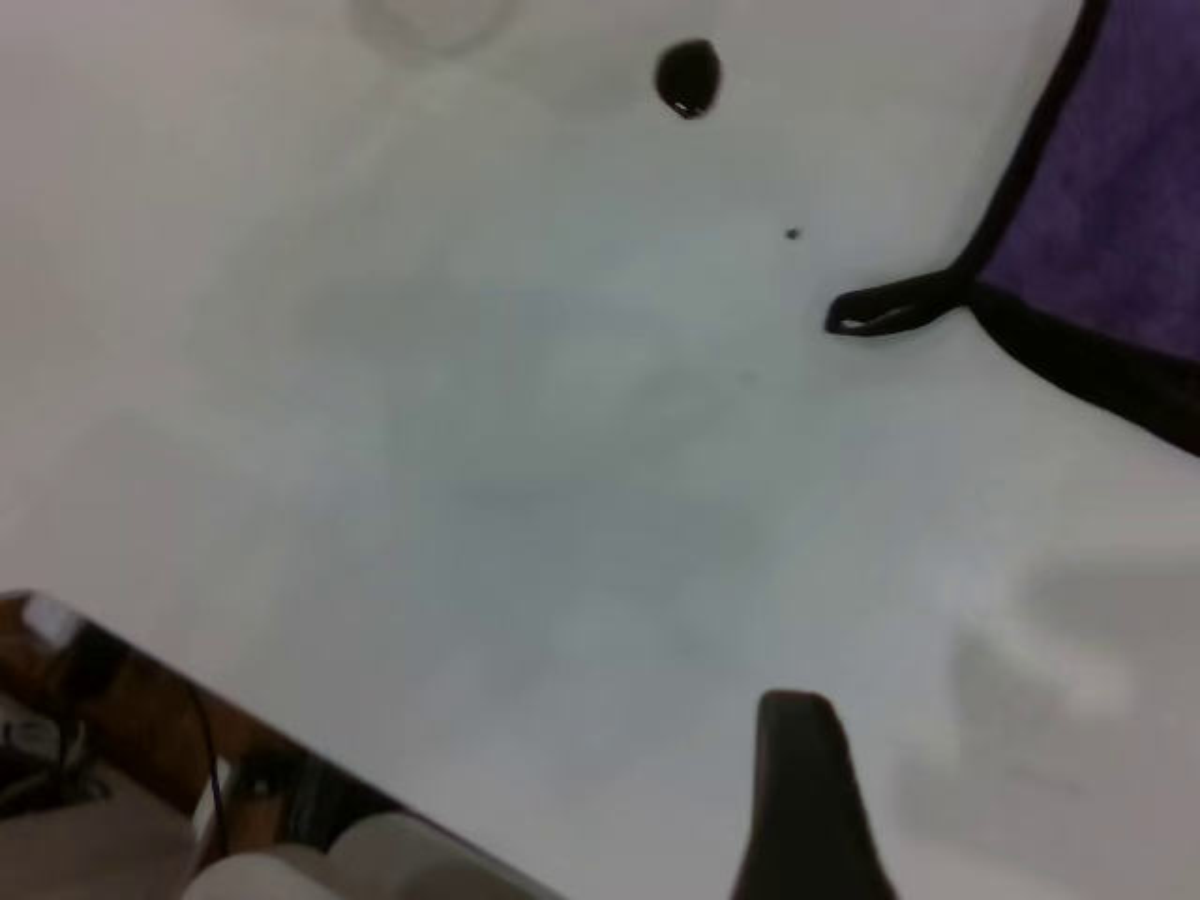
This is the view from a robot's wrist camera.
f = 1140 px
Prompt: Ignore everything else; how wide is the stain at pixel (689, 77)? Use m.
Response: Around 0.026 m.

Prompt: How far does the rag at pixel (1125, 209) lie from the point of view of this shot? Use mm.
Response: Around 365 mm.

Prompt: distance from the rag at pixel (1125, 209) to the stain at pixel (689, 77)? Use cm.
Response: Around 16.5 cm.

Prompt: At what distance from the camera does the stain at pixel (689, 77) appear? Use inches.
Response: Around 17.2 in.

